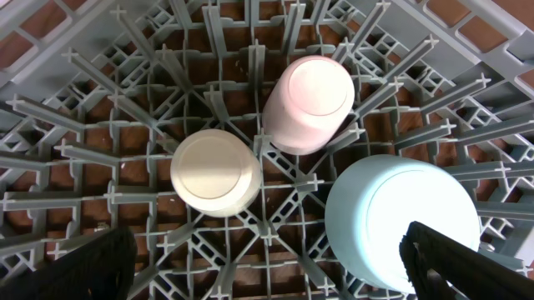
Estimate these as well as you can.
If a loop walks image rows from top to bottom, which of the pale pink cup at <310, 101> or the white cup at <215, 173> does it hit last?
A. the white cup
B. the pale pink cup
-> A.
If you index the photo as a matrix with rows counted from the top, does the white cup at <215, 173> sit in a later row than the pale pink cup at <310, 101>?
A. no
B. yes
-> B.
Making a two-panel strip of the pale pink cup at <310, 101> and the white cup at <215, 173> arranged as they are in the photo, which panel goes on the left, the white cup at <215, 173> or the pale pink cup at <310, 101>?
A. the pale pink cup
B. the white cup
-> B.
